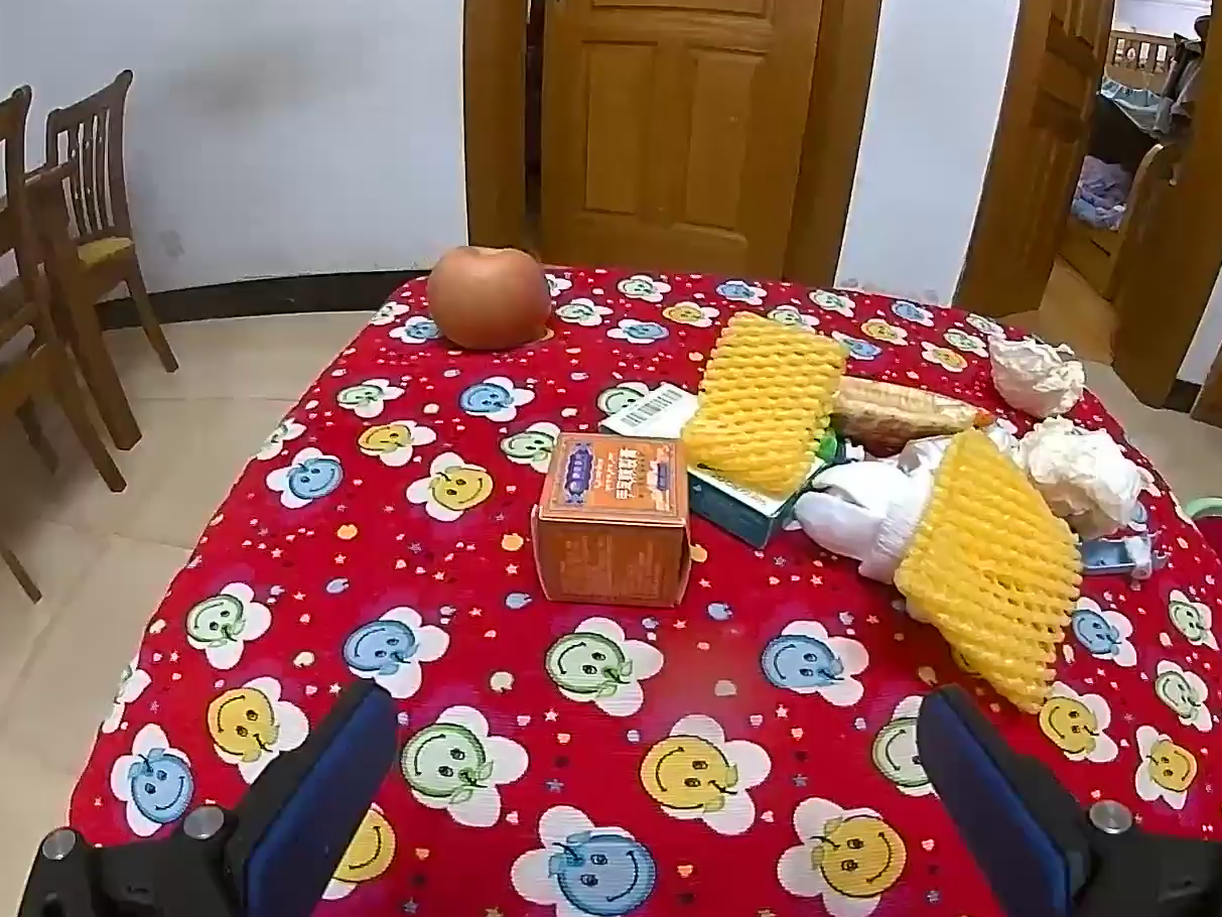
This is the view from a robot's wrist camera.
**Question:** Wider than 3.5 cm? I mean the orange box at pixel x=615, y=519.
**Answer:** yes

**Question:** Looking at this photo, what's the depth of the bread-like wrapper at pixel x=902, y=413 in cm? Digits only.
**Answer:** 27.9

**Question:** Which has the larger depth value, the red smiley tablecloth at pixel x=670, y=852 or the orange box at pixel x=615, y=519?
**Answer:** orange box

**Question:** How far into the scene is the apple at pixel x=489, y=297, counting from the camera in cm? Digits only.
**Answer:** 33.6

